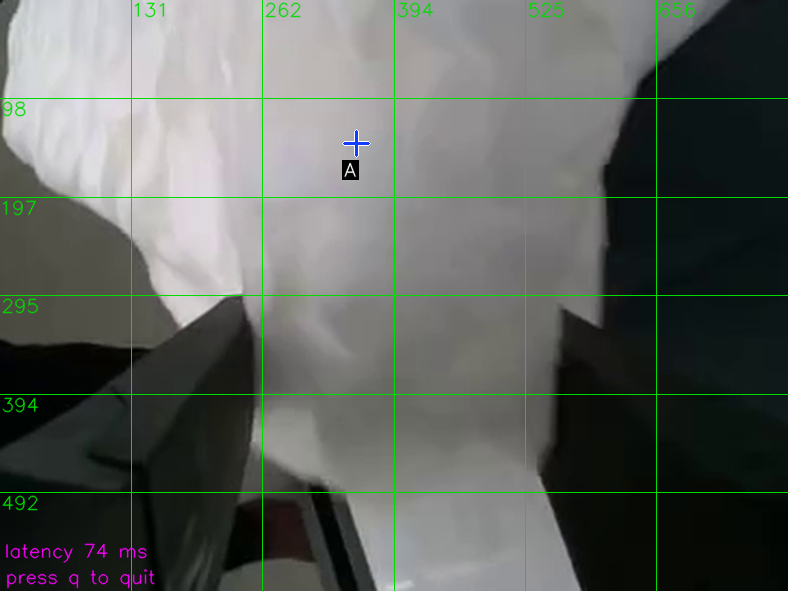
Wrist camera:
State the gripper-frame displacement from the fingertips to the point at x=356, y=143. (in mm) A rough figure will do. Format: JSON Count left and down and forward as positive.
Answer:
{"left_mm": 5, "down_mm": -30, "forward_mm": -1}
